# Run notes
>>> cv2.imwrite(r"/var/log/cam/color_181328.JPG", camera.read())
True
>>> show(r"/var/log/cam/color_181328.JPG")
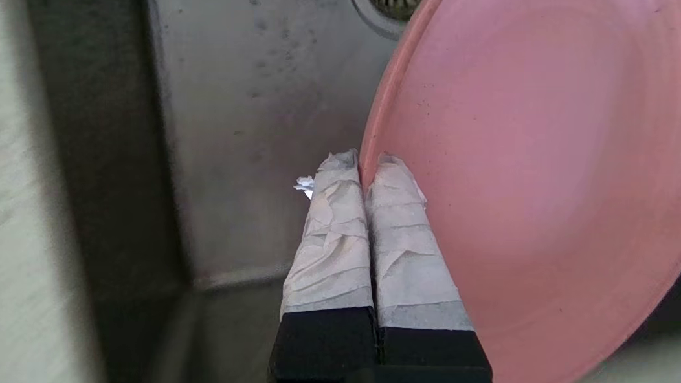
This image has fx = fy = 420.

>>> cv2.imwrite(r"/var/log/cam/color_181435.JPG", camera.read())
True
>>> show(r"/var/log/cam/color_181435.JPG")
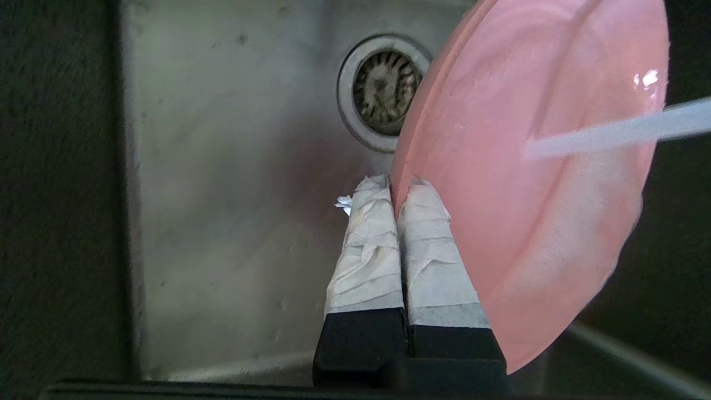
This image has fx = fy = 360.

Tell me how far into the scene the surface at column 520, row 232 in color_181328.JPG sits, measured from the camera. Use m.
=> 0.192 m.
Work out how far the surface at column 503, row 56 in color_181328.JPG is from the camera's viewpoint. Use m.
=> 0.158 m.
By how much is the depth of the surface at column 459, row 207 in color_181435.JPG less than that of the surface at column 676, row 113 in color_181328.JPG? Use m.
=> 0.030 m.
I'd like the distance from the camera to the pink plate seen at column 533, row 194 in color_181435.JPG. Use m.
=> 0.182 m.
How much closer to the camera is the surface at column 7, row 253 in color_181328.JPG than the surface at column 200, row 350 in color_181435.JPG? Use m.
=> 0.182 m.
